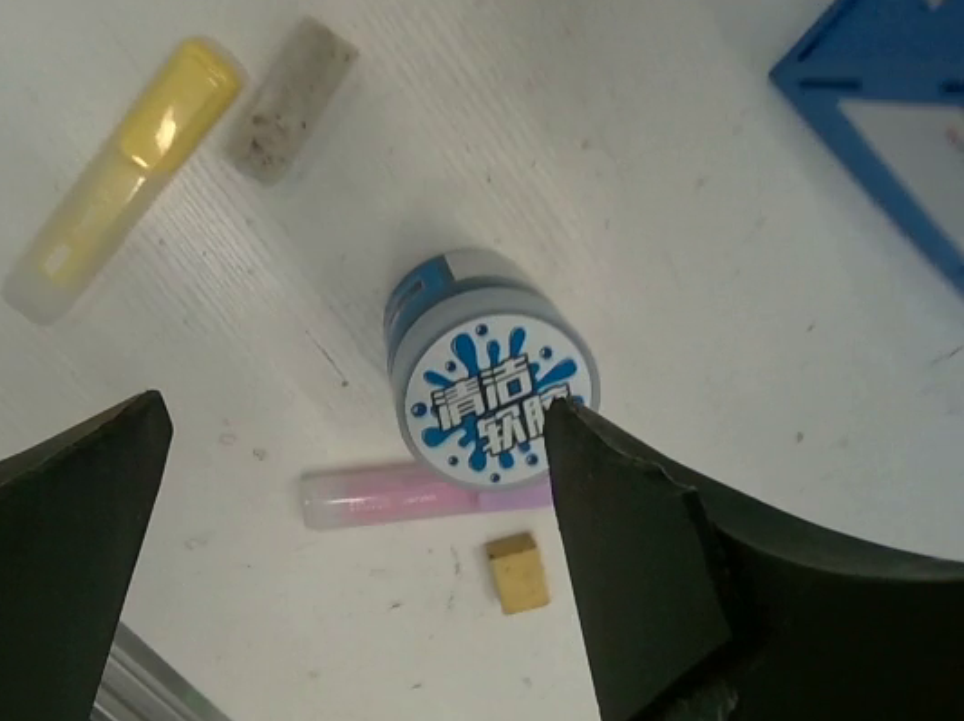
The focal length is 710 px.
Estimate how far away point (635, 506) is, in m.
0.099
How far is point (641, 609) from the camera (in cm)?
9.7
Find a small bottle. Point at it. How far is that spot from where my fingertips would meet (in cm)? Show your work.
Where the fingertips would meet: at (355, 413), depth ≈ 14.9 cm
Small bottle: at (190, 93), depth ≈ 22.8 cm
Ahead = object depth − fingertip depth = 22.8 − 14.9 = 7.9 cm
Right of the fingertips ≈ -5.7 cm
Down from the fingertips ≈ -9.4 cm
Total distance = √(ahead² + right² + down²) = √(7.9² + (-5.7)² + (-9.4)²) = 13.5 cm
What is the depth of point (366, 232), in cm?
26.1
